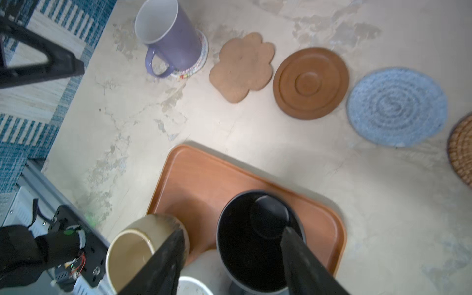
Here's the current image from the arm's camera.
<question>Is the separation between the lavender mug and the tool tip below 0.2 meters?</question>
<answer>Nope.</answer>
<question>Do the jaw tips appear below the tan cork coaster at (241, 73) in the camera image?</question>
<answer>Yep.</answer>
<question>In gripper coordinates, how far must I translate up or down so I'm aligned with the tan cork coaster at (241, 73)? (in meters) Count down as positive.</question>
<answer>-0.061</answer>
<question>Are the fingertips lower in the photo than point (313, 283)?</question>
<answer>Nope.</answer>
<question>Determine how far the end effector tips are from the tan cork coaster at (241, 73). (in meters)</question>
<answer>0.273</answer>
